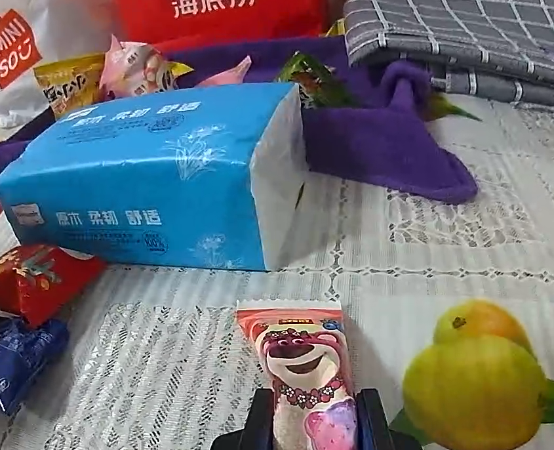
what depth is the spot at (273, 431) at
[cm] No need to be exact. Use a full sentence.
Along the camera's viewing axis, the spot at (273, 431) is 10 centimeters out.

what depth is the spot at (437, 209) at
[cm] No need to be exact. Use a full sentence.
Along the camera's viewing axis, the spot at (437, 209) is 20 centimeters out.

what depth is the spot at (197, 189) at
[cm] No need to be exact. Use a full sentence.
Along the camera's viewing axis, the spot at (197, 189) is 16 centimeters out.

what depth is the spot at (406, 51) at
[cm] No need to be exact. Use a full sentence.
Along the camera's viewing axis, the spot at (406, 51) is 30 centimeters out.

